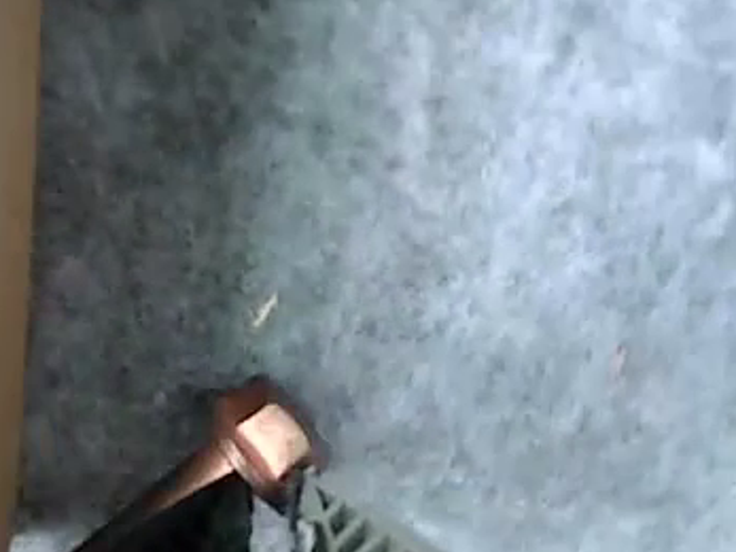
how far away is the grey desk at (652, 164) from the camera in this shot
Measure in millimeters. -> 109
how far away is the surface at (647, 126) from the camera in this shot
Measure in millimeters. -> 107
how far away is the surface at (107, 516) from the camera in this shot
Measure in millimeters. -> 120
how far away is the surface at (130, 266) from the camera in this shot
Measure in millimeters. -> 105
